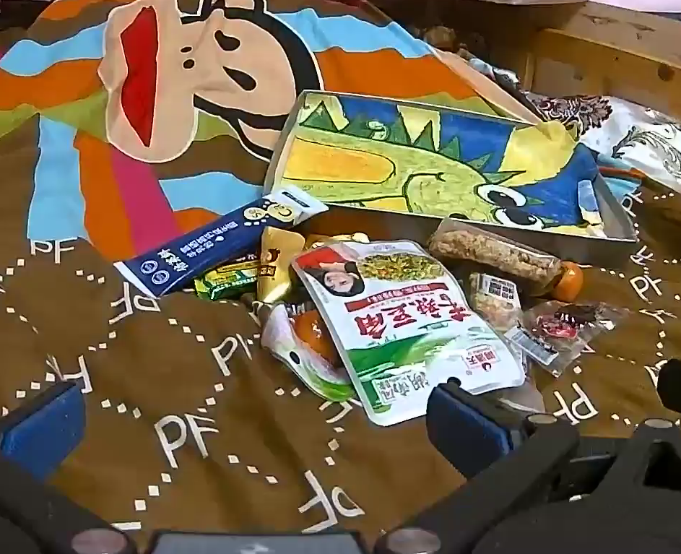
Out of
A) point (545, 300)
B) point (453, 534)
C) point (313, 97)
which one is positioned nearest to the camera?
point (453, 534)

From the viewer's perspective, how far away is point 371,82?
2.154 ft

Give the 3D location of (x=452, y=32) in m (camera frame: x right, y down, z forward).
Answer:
(0.198, -0.402, 0.815)

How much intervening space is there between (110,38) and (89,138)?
18.1 centimetres

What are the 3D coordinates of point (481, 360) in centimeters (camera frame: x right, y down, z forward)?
(7.6, 4.5, 27.9)

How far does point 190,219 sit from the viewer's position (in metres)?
0.41

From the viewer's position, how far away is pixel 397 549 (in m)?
0.06

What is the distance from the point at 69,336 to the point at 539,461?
246 mm

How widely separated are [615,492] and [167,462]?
7.16 inches

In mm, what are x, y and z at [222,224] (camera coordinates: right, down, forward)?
(-86, -38, 385)

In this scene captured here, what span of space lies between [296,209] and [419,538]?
0.36 metres

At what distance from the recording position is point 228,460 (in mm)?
206

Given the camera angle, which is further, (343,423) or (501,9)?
(501,9)

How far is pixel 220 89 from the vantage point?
56.9 cm

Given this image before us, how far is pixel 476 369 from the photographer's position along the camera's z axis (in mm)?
274

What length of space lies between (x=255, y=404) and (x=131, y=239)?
0.19 meters

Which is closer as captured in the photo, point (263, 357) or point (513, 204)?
point (263, 357)

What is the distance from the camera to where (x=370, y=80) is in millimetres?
658

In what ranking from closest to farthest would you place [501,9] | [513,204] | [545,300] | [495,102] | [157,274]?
[157,274], [545,300], [513,204], [495,102], [501,9]

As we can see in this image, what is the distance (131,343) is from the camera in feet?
0.87

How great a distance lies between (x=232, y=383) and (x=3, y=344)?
11.4 centimetres

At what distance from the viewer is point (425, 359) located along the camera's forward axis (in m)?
0.28

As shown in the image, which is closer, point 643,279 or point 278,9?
point 643,279
